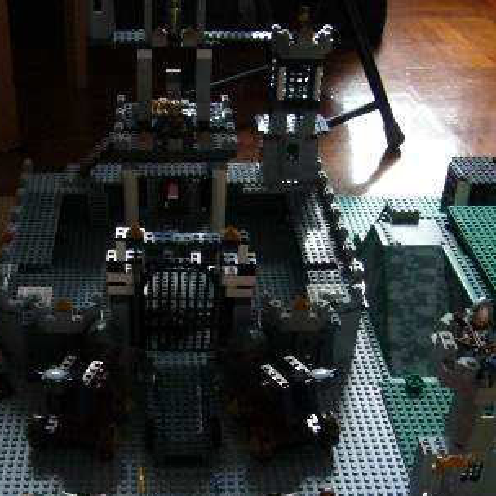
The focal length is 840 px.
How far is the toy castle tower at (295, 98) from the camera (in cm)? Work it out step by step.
Edge pixels: (303, 11), (290, 184)
Actual span ≈ 19.2 cm
Apparent span = √((303 − 290)² + (184 − 11)²) = 173 px
Distance from the camera = focal length × actual span / apparent span = 840 × 19.2 / 173 = 93.2 cm
